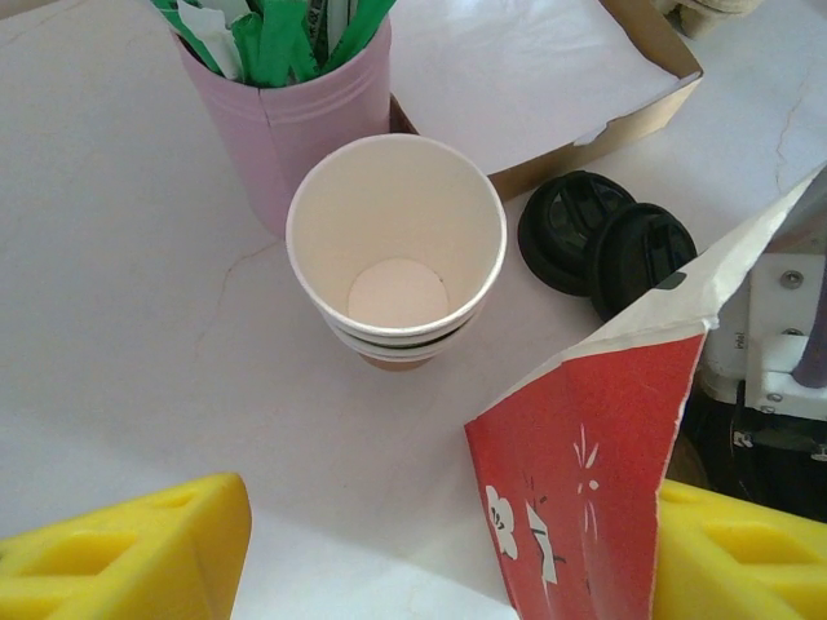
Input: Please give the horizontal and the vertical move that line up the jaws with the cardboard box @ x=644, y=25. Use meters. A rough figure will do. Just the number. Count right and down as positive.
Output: [0.17, -0.10]
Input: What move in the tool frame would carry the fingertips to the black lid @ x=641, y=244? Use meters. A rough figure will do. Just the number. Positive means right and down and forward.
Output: [0.14, 0.03, 0.24]
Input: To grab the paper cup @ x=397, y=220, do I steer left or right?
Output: left
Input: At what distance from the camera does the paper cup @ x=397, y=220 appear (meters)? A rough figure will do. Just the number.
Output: 0.27
